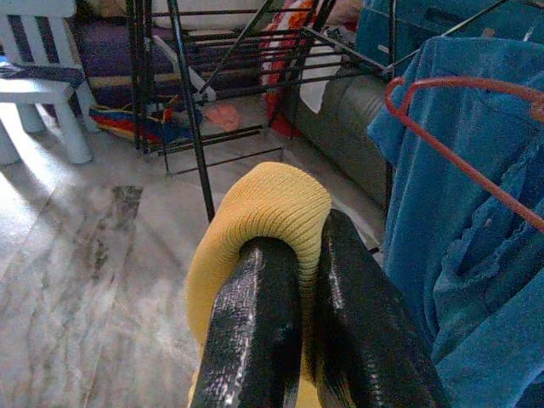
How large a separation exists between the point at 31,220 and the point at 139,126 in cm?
42.3

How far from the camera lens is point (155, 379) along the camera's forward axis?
0.731m

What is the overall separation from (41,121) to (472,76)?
1.458 m

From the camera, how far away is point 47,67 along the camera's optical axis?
1.162 meters

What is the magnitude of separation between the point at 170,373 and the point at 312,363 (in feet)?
2.568

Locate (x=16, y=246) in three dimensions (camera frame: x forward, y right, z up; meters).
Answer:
(0.947, -0.706, -0.122)

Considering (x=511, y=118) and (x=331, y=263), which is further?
(x=511, y=118)

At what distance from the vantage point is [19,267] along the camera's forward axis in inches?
35.49

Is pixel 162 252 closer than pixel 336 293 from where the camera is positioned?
No

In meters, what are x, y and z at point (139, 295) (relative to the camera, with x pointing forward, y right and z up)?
(0.868, -0.336, -0.235)

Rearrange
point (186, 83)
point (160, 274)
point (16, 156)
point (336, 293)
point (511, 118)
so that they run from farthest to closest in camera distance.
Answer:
point (16, 156)
point (160, 274)
point (186, 83)
point (511, 118)
point (336, 293)

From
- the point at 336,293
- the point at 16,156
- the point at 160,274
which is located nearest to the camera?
the point at 336,293

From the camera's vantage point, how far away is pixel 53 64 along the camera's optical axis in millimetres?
1193

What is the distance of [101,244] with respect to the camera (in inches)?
38.34

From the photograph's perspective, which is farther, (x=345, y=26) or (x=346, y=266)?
(x=345, y=26)

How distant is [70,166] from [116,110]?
0.269 meters

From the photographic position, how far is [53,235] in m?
0.984

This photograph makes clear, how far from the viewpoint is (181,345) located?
786mm

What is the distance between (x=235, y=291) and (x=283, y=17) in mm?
1422

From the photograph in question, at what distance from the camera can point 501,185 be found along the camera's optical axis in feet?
1.203

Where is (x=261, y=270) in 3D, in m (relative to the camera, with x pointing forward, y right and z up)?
(0.065, -0.002, -0.013)

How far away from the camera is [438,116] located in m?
0.408

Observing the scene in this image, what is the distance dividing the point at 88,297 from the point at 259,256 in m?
0.936
